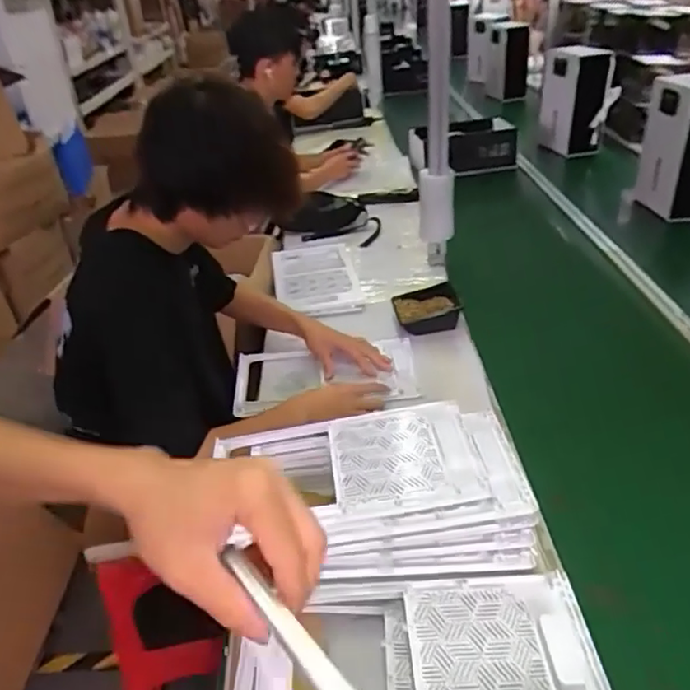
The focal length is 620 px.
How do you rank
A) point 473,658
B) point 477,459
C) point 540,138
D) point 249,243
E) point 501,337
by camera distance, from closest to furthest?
point 473,658, point 477,459, point 501,337, point 249,243, point 540,138

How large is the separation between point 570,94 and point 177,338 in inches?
74.92

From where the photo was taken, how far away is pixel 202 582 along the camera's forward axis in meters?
0.34

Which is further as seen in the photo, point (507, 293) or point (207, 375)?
point (507, 293)

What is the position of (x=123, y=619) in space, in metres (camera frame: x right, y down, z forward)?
(-0.497, 0.615, 1.387)

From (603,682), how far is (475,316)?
94.0cm

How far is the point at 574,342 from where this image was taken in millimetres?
1390

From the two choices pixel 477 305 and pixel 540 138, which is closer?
pixel 477 305

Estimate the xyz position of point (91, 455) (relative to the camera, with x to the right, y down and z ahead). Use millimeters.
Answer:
(-158, 69, 387)

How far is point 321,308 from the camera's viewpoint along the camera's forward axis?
1.44m

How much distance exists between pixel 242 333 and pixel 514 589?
33.03 inches

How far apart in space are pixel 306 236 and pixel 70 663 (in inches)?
52.00

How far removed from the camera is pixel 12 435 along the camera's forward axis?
397 millimetres

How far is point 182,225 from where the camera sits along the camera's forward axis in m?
0.96

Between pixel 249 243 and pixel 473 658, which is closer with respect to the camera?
pixel 473 658

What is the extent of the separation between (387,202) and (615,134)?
3.314 ft

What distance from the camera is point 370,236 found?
183.4cm

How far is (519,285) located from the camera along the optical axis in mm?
1492

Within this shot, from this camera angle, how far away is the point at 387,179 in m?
2.26

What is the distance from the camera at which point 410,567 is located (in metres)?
0.76

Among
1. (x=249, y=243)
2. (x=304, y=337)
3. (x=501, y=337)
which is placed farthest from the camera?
(x=249, y=243)

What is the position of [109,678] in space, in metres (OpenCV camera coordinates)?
(-0.610, 0.867, 1.608)

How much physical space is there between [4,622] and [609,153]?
2572 millimetres
